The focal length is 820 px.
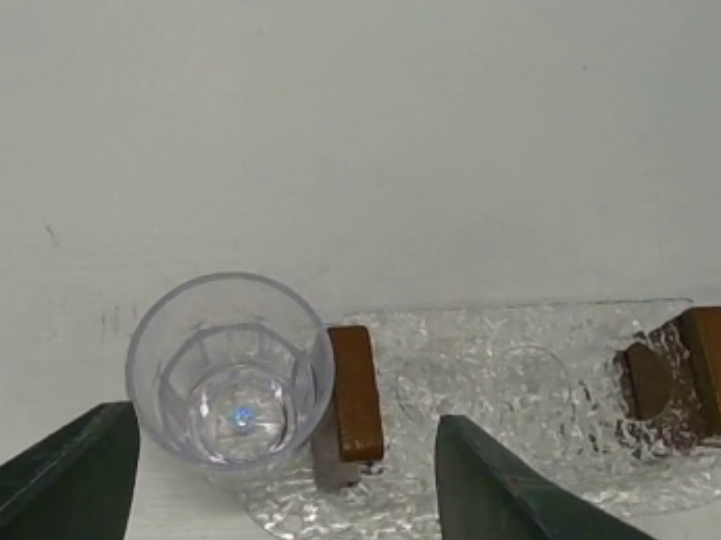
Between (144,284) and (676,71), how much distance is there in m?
0.37

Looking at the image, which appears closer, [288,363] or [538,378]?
[288,363]

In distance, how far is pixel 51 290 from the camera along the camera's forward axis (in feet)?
1.38

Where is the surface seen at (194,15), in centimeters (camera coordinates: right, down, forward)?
(-10.1, -15.4, 50.6)

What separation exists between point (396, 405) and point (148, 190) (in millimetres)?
180

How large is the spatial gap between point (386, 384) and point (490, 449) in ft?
0.99

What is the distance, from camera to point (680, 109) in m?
0.54

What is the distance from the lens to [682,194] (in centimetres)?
51.3

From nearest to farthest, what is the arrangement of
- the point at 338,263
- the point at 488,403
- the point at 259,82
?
the point at 488,403
the point at 338,263
the point at 259,82

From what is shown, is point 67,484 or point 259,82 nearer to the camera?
point 67,484

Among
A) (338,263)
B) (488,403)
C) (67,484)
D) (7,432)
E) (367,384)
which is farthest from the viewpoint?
(338,263)

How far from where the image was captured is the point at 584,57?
0.54 metres

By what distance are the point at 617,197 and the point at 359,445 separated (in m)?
0.26

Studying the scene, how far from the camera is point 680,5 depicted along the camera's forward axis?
576 mm

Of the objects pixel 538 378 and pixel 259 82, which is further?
pixel 259 82

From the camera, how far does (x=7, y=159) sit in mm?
447

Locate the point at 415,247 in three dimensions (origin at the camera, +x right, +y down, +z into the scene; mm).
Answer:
(30, -12, 467)

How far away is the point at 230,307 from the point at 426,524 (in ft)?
0.49

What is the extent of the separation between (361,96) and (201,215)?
0.12 meters

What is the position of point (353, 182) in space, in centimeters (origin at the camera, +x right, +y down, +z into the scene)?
(-0.5, -5.0, 47.8)

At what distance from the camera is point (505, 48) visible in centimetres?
53.6

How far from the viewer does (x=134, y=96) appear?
0.48m

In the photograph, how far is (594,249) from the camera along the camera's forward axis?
48.7 cm
